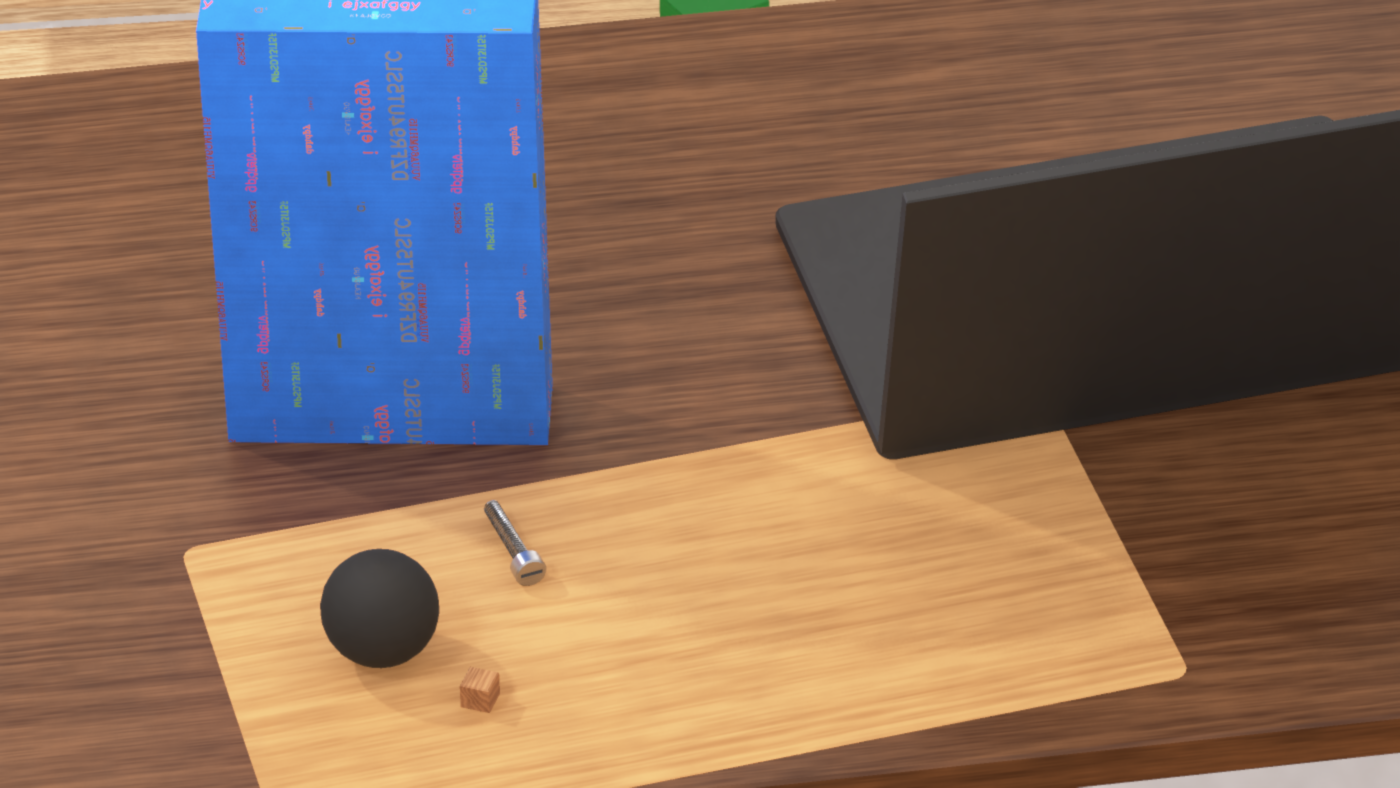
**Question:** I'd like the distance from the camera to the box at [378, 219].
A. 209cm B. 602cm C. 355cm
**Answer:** C. 355cm

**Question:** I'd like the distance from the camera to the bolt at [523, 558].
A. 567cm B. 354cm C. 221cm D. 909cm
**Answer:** B. 354cm

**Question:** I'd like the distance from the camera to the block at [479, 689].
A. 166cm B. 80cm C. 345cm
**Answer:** C. 345cm

